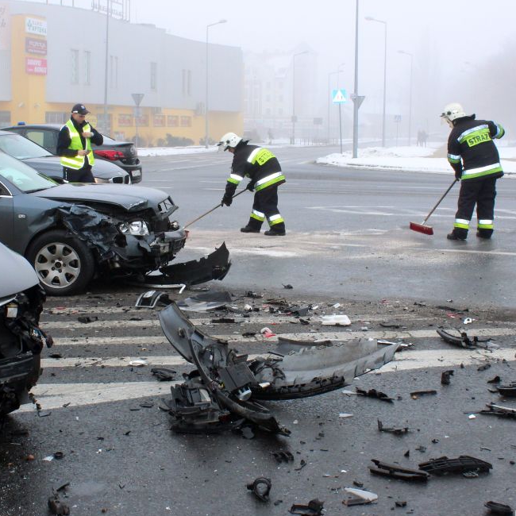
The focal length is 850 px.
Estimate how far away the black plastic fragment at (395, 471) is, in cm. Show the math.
Edges: (369, 466), (427, 480)
Actual size: about 27.2 cm
Size in pixels = sqrt((427 - 369)^2 + (480 - 466)^2) = 60 px
Depth = focal length * actual size / size in pixels = 850 * 27.2 / 60 = 385.3 cm
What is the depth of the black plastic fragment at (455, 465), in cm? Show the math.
Edges: (418, 466), (492, 466)
Actual size: about 34.6 cm
Size in pixels = 492 - 418 = 74 px
Depth = focal length * actual size / size in pixels = 850 * 34.6 / 74 = 397.4 cm
